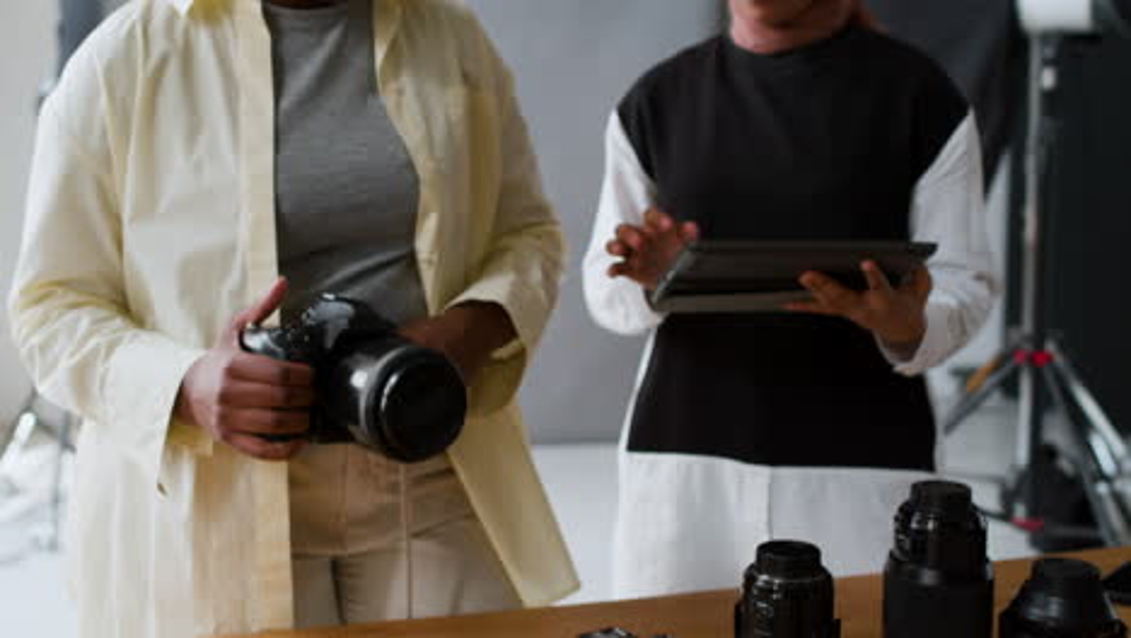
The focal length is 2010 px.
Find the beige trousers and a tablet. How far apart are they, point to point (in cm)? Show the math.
Beige trousers: at (387, 581), depth ≈ 227.4 cm
Tablet: at (774, 271), depth ≈ 229.1 cm
Difference in the image plane ≈ 56.2 cm
Depth difference = 229.1 − 227.4 = 1.7 cm
Straight-line distance = √(difference in the image plane² + depth difference²) = √(56.2² + 1.7²) = 56.2 cm
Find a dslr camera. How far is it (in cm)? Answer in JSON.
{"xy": [368, 380], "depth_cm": 191.0}
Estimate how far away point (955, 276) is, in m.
2.63
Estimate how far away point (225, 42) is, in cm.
224.2
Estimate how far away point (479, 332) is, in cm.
228.1
